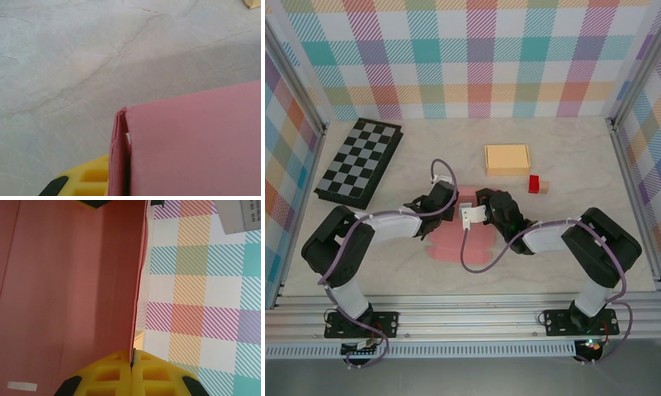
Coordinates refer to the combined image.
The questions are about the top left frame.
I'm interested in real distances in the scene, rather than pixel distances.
Could you work out the distance between the spot at (85, 72) and the spot at (72, 32)?
approx. 0.059 meters

What depth does the camera see the spot at (174, 5) at?
approx. 0.186 meters

How far into the scene is the spot at (44, 187), counting from the camera?
approx. 0.134 meters

Depth estimate for the spot at (80, 93), please.
approx. 0.160 meters

What's the depth to the spot at (44, 134)?
approx. 0.150 meters

Determine whether the spot at (72, 32) is positioned at a distance of less than 0.3 meters from the camera. Yes or no?
yes

